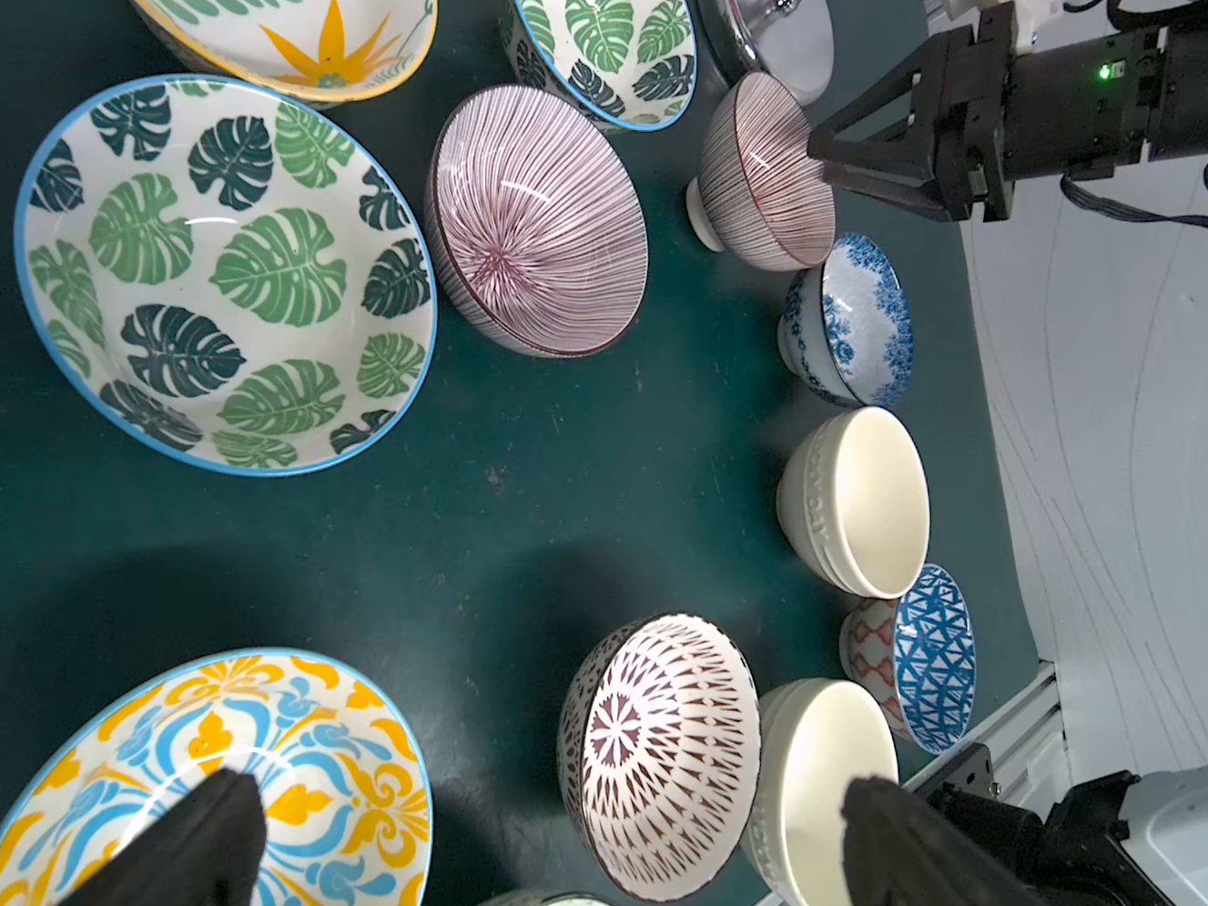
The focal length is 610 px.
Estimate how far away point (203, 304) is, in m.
0.223
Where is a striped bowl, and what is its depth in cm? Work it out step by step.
Pixel: (758, 198)
Endpoints: (743, 259), (799, 107)
Size in the image = sqrt((799 - 743)^2 + (259 - 107)^2) = 162 px
True size ≈ 10.0 cm
Depth = focal length * true size / size in the image = 610 * 10.0 / 162 = 37.7 cm
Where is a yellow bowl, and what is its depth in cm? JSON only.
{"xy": [303, 15], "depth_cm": 25.7}
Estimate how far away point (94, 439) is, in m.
0.210
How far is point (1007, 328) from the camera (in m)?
0.664
